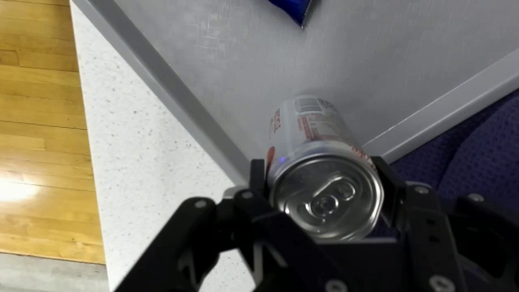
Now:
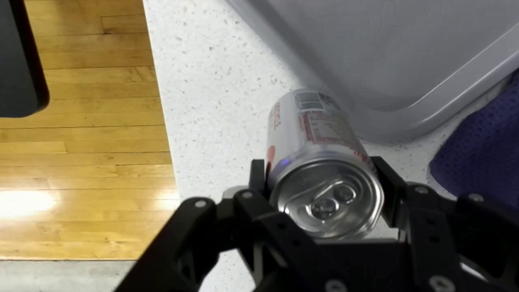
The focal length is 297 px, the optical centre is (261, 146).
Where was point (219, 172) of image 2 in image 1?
[133, 212]
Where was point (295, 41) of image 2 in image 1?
[198, 113]
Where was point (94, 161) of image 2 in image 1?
[71, 161]
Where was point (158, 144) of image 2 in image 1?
hidden
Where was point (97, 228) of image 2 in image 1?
[65, 227]
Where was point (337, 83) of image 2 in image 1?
[235, 150]
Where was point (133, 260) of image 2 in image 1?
[97, 263]
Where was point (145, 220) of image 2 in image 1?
hidden
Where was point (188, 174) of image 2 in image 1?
[105, 209]
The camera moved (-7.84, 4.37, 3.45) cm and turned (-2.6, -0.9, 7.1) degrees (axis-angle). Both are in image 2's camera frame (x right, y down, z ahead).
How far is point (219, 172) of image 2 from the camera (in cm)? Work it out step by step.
In image 1: (133, 212)
Lens distortion: small
With the camera's turn undone = (133, 212) rotated by (2.6, 0.9, -7.1) degrees = (148, 212)
Disparity in x = 148 - 219 = -71 px
Pixels from centre = 148 - 261 = -113 px
Depth = (focal length * move right - pixels from centre * move ahead) / disparity = (297 * (-7.84) - (-113) * 3.45) / (-71) = (-2328.48 - (-389.85)) / (-71) = -1938.63 / (-71) = 27.3 cm
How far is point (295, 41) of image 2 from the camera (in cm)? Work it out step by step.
In image 1: (198, 113)
Lens distortion: small
With the camera's turn undone = (198, 113) rotated by (2.6, 0.9, -7.1) degrees = (198, 107)
Disparity in x = 198 - 295 = -97 px
Pixels from centre = 198 - 261 = -63 px
Depth = (focal length * move right - pixels from centre * move ahead) / disparity = (297 * (-7.84) - (-63) * 3.45) / (-97) = (-2328.48 - (-217.35)) / (-97) = -2111.13 / (-97) = 21.8 cm
